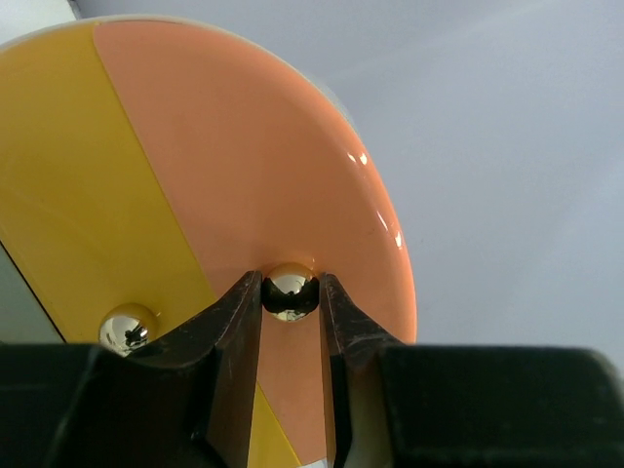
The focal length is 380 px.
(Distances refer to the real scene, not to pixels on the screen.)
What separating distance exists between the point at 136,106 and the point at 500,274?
1.796 feet

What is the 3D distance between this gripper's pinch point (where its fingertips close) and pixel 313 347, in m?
0.03

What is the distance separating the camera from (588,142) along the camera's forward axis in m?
0.47

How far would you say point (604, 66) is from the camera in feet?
1.43

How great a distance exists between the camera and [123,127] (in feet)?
0.42

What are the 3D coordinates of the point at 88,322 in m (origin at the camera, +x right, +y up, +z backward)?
(-0.085, -0.033, -0.149)

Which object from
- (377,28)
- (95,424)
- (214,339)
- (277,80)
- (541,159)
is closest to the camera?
(95,424)

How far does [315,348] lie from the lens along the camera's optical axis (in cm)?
15.0

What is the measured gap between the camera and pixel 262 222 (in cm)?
13.8

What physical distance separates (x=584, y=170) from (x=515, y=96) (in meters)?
0.13

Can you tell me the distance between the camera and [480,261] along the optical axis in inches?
21.42

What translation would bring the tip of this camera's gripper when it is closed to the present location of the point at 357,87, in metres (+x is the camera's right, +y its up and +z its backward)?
(0.071, 0.205, -0.329)

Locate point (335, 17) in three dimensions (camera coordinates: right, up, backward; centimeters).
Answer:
(3.7, 26.1, -44.9)

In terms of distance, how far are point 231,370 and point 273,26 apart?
469 millimetres

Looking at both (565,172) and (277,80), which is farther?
(565,172)

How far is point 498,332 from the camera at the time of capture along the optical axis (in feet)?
1.92

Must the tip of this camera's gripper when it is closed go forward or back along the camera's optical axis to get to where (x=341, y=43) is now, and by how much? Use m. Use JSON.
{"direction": "forward", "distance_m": 0.310}

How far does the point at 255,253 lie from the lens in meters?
0.14

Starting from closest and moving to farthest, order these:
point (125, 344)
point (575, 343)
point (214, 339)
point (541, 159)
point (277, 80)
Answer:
1. point (214, 339)
2. point (277, 80)
3. point (125, 344)
4. point (541, 159)
5. point (575, 343)

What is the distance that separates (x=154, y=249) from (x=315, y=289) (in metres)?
0.06

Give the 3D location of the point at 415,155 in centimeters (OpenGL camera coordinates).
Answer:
(14.7, 10.9, -50.6)

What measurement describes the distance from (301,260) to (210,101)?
2.50 inches

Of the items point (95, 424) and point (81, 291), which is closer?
point (95, 424)

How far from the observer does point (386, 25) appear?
449 millimetres

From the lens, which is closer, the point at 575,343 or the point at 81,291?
the point at 81,291

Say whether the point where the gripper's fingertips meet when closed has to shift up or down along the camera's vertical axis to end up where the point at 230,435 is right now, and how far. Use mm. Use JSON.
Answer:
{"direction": "down", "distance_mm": 28}

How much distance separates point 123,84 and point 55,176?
0.04 metres
